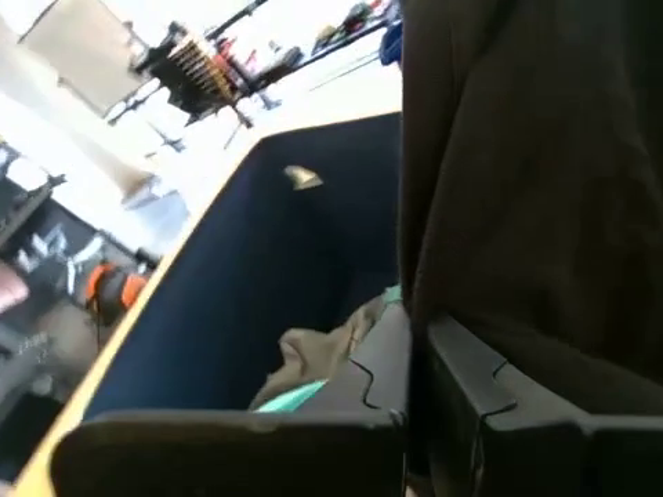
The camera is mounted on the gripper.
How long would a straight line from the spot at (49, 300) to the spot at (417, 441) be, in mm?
3467 millimeters

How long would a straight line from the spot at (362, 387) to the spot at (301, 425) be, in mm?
32 millimeters

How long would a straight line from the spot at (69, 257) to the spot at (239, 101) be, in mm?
1690 millimeters

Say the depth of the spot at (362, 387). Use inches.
2.6 inches

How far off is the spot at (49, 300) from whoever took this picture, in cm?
301.1 centimeters

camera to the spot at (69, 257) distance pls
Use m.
3.140 meters

